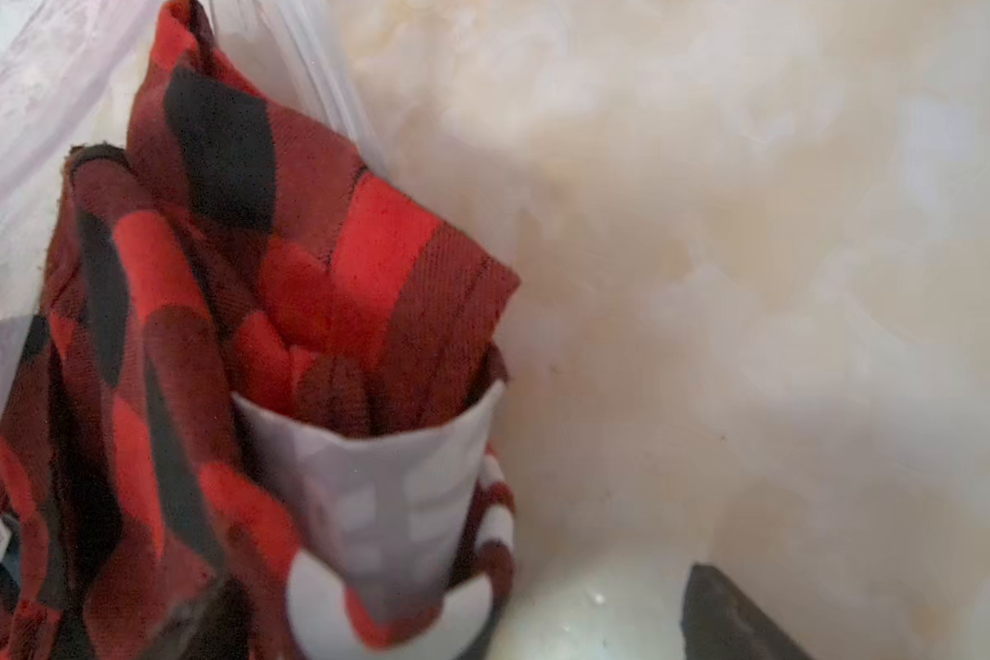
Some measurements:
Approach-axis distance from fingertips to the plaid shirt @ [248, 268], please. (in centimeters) 5.5 cm
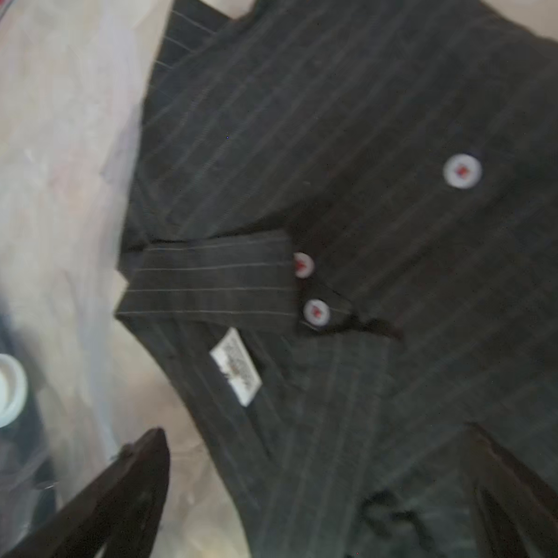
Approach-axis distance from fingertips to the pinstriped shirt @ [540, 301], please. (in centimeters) 4.3 cm
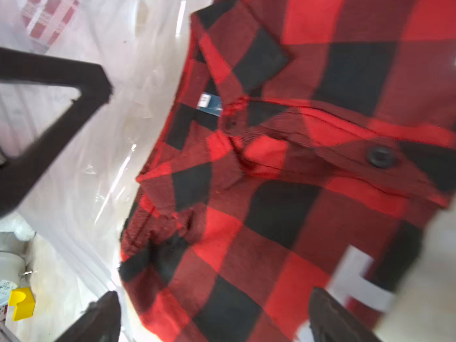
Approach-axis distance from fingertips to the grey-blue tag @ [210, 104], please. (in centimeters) 14.2 cm
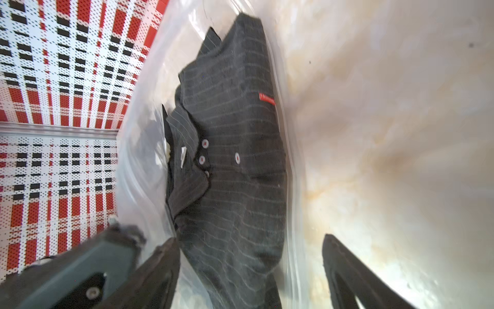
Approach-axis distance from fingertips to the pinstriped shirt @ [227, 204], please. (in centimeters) 9.6 cm
